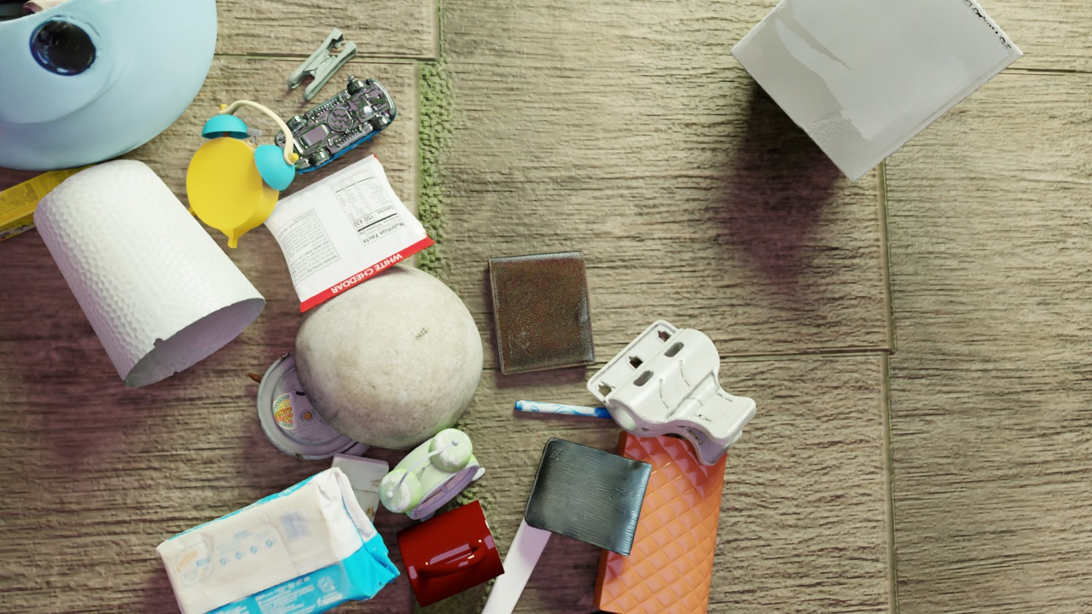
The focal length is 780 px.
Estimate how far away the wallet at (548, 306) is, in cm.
78.9
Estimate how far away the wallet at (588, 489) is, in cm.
74.9
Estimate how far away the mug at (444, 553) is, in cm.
72.2
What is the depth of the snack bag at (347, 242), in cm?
73.1
